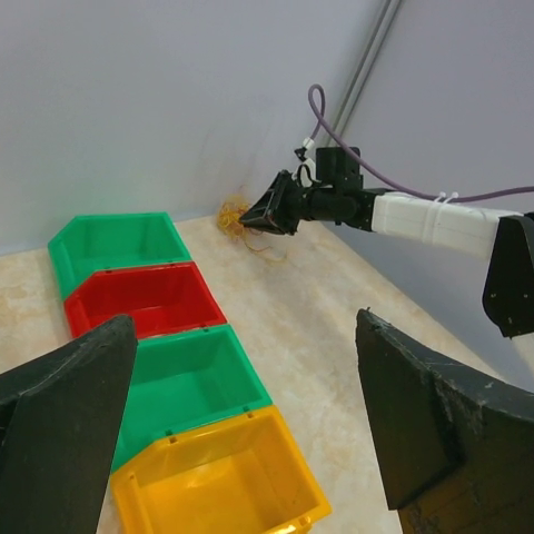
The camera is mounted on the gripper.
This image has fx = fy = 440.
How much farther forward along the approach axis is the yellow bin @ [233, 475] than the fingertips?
The approach depth from the fingertips to the yellow bin @ [233, 475] is about 5.3 centimetres.
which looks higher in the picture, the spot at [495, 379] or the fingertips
In the picture, the fingertips appear higher than the spot at [495, 379].
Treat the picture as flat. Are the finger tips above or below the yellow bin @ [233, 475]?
The finger tips appear above the yellow bin @ [233, 475] in the picture.
